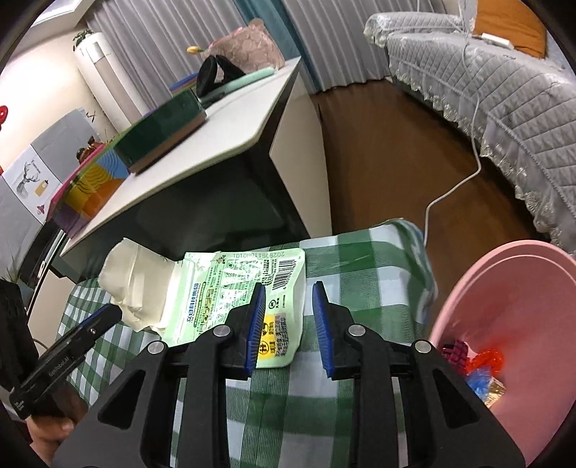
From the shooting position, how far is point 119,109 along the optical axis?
4.014 feet

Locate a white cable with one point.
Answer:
(454, 188)

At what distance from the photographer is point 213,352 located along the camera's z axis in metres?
0.065

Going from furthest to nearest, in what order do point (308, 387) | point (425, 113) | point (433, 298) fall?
1. point (425, 113)
2. point (433, 298)
3. point (308, 387)

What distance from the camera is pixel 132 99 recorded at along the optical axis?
1264 mm

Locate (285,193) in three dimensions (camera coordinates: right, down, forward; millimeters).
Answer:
(-2, -33, 172)

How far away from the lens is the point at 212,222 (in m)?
0.184

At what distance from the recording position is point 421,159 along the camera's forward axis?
0.655 meters

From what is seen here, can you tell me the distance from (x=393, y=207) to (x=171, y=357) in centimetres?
63.0

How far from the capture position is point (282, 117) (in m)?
0.200

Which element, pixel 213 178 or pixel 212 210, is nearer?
pixel 213 178

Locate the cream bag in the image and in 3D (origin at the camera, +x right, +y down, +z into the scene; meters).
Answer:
(133, 284), at (-0.154, 0.049, 0.178)

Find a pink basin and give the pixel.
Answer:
[522, 306]

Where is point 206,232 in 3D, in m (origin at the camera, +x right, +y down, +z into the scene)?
(-0.075, -0.003, 0.195)

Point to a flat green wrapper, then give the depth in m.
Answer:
(223,284), 0.176 m

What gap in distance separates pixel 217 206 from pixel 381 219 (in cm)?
50.7

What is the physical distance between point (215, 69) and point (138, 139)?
0.362 meters

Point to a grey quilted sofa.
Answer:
[504,90]

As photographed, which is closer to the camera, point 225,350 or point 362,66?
point 225,350

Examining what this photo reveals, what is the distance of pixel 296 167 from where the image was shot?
0.215m

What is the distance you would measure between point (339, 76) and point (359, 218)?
1601 millimetres

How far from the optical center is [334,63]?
1.395 metres
